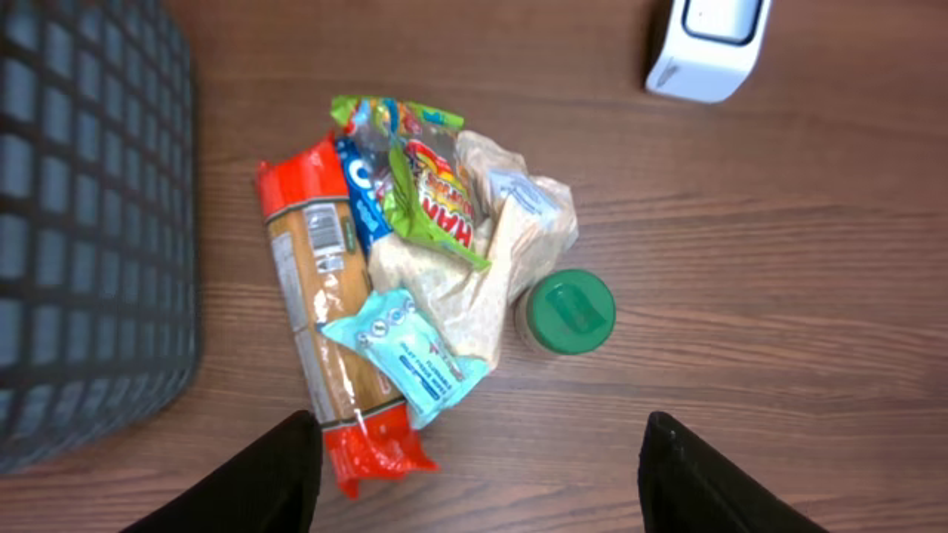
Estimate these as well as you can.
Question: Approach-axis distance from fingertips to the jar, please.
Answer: 244 millimeters

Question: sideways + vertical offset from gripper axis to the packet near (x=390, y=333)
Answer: 65 millimeters to the left, 136 millimeters down

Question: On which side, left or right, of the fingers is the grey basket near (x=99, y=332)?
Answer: Left

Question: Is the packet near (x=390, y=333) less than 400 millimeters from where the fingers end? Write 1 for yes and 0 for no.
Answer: 1

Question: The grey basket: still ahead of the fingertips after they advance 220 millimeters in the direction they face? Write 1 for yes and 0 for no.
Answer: 0

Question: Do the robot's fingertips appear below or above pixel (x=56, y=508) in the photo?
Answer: Above

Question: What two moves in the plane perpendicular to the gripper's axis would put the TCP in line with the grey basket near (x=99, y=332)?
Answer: 203 millimeters to the left, 73 millimeters down

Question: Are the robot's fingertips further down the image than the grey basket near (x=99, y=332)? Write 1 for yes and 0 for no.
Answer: 1

